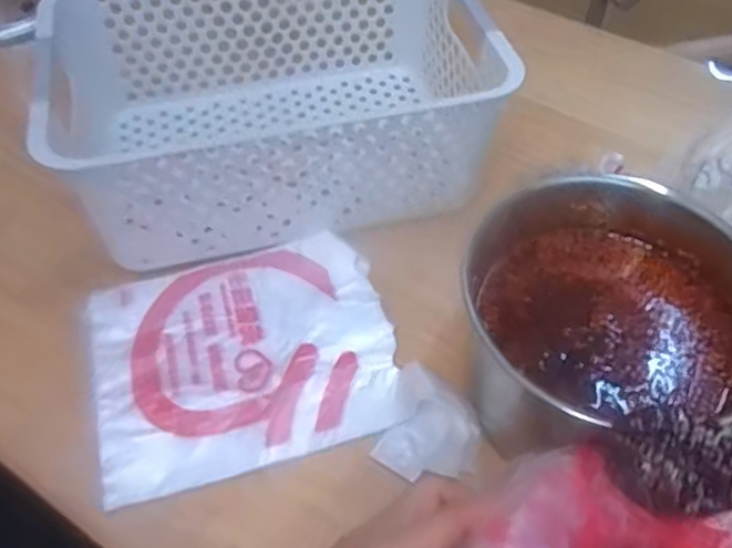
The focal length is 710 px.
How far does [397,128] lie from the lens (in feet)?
1.449

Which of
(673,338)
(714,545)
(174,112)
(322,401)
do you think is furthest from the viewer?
(174,112)

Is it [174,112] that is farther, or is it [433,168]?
[174,112]

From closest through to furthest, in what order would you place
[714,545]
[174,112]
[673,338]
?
1. [714,545]
2. [673,338]
3. [174,112]

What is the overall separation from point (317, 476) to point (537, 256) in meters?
0.180

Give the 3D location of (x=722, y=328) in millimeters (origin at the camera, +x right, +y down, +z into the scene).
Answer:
(198, 30, 397)

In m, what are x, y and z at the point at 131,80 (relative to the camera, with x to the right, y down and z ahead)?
(-0.192, -0.158, 0.573)

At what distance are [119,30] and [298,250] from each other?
0.227 meters

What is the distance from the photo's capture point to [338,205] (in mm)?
513

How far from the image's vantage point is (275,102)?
0.597 m

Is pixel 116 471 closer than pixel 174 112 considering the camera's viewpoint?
Yes

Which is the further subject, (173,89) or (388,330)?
(173,89)

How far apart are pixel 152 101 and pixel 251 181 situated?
119mm

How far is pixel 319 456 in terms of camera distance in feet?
1.369

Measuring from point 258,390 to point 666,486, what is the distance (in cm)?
23.9

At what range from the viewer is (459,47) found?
1.751 feet

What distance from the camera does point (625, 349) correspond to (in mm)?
388

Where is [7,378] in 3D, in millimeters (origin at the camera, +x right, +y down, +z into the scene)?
(-230, 66, 468)

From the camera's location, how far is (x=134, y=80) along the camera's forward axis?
22.57 inches

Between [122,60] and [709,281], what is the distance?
453 millimetres

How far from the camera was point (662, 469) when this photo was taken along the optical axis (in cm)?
28.5

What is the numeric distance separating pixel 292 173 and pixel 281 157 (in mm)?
17

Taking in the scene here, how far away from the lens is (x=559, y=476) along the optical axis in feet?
1.072
